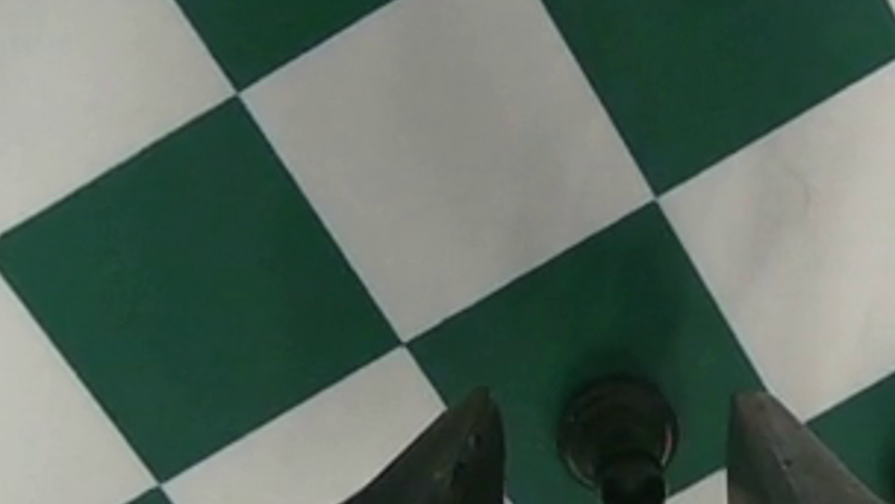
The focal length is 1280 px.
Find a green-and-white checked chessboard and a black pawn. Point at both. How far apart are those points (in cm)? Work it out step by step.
Green-and-white checked chessboard: at (157, 10), depth ~ 14.9 cm
Black pawn: at (616, 420), depth ~ 16.4 cm
Offset in the image plane ~ 7.3 cm
Depth offset = 16.4 - 14.9 = 1.5 cm
Total distance = sqrt(offset in the image plane**2 + depth offset**2) = sqrt(7.3**2 + 1.5**2) = 7.5 cm
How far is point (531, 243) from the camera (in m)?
0.161
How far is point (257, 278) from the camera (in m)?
0.158
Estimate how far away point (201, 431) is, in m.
0.162
